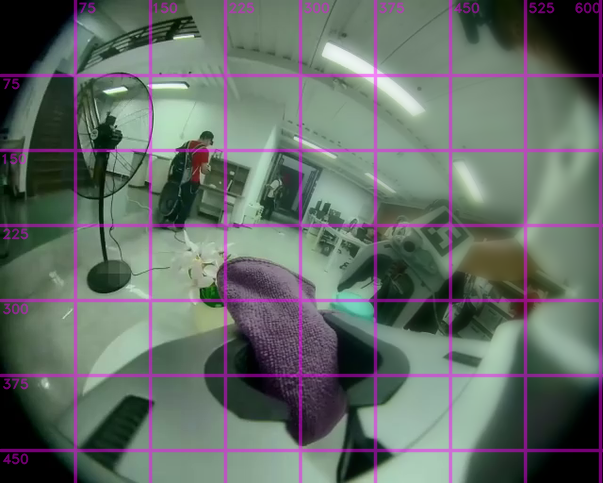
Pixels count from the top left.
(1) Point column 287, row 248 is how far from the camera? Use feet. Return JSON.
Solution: {"value_ft": 10.0}
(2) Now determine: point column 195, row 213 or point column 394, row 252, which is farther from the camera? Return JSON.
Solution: {"value": "point column 195, row 213"}
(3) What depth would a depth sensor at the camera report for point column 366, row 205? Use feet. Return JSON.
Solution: {"value_ft": 17.3}
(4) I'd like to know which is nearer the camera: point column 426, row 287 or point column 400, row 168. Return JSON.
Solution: {"value": "point column 426, row 287"}
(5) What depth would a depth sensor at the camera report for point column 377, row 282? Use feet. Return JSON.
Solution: {"value_ft": 9.7}
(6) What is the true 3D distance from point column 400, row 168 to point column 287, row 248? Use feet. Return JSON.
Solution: {"value_ft": 11.7}
